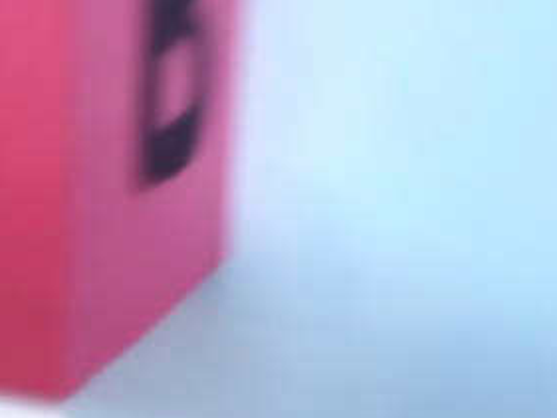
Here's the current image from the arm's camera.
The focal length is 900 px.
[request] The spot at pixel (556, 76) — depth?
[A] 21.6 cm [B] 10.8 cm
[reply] [B]
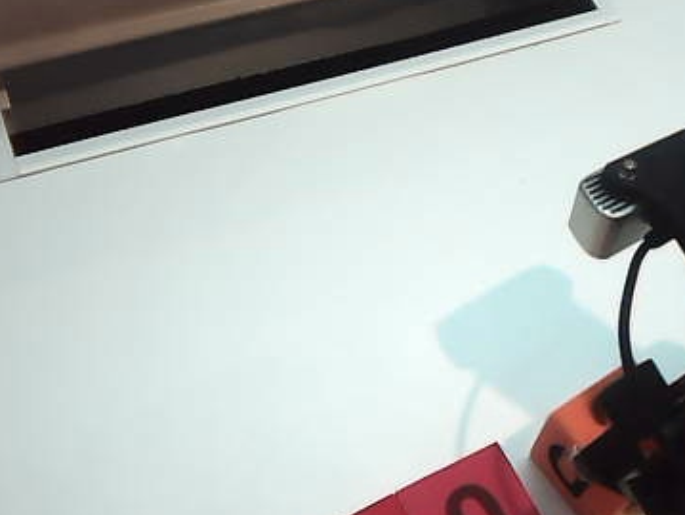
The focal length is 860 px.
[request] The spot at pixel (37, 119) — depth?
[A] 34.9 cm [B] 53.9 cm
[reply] [B]
